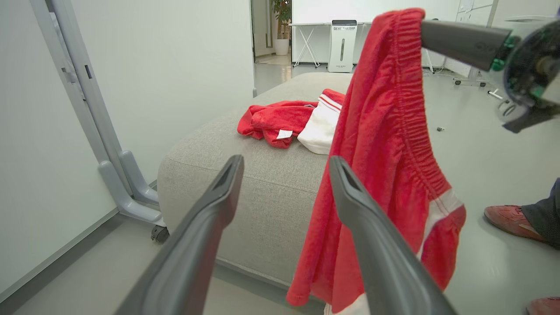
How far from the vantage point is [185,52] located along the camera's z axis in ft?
2.730

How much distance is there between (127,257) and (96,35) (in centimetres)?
61.3

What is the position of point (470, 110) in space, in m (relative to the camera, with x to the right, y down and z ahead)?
(1.468, -0.319, 1.601)

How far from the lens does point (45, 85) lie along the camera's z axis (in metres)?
0.458

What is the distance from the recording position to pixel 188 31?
83.3 cm

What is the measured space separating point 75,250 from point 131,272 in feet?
0.726

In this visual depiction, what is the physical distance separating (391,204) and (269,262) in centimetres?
30.7

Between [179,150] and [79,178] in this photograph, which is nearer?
[179,150]

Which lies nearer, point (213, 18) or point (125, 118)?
point (125, 118)

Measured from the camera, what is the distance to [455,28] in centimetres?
12.8

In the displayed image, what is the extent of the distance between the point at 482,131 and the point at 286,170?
60.87 inches

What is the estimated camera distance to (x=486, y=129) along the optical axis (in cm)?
128.9

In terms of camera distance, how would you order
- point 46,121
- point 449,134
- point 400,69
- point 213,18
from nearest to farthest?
point 400,69 < point 46,121 < point 213,18 < point 449,134

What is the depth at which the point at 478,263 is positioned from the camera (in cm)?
54.7

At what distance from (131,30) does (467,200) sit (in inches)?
49.81

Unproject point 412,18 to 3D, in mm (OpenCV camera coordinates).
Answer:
(85, -86, 134)

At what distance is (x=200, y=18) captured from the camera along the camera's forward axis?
2.872 feet

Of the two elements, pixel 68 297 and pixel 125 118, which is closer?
pixel 68 297

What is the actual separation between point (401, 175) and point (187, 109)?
89.5 cm

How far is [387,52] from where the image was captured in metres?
0.144

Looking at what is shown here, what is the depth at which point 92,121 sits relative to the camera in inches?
22.49

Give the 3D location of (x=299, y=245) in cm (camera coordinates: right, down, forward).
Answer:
(3.2, 15.4, 35.0)

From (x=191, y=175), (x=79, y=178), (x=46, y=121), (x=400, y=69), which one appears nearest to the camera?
(x=400, y=69)
